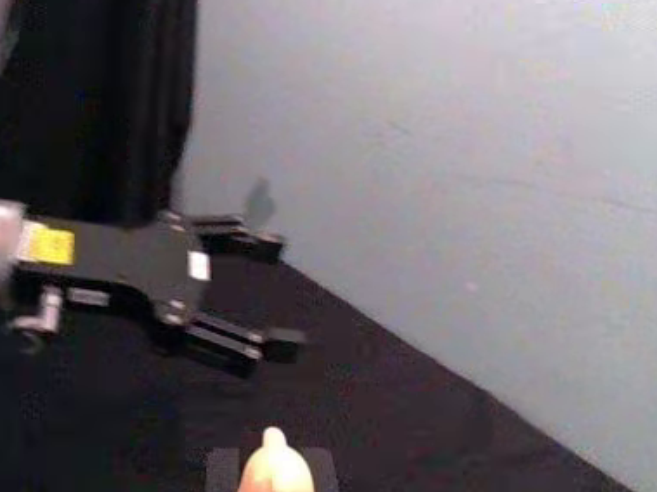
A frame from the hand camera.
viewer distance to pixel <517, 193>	54.6 cm.
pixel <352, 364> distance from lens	57.4 cm.
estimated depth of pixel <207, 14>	90.3 cm.
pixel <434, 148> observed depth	60.8 cm.
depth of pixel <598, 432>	50.4 cm.
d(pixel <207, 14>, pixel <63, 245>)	64.8 cm.
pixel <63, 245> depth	33.4 cm.
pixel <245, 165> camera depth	85.6 cm.
